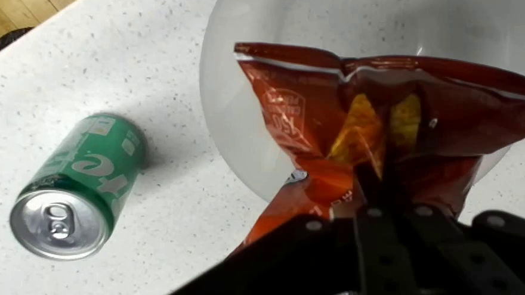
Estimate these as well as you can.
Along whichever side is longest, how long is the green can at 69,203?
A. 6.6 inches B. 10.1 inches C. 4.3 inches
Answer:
C
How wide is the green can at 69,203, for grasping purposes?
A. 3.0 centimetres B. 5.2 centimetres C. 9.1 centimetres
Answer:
B
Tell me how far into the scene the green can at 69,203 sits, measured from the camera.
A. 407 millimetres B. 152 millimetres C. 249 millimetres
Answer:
C
